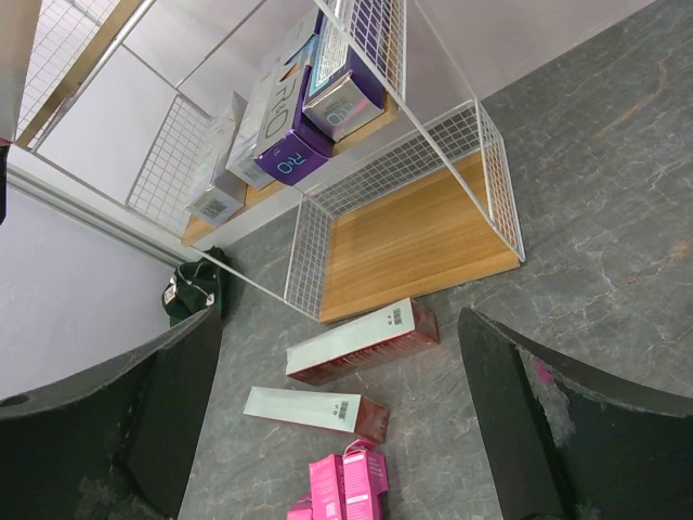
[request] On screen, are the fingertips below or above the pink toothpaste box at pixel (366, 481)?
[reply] above
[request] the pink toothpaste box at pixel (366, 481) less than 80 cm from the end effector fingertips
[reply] yes
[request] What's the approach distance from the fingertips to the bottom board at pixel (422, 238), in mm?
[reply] about 304 mm
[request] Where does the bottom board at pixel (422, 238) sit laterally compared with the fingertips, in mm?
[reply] 108 mm to the right
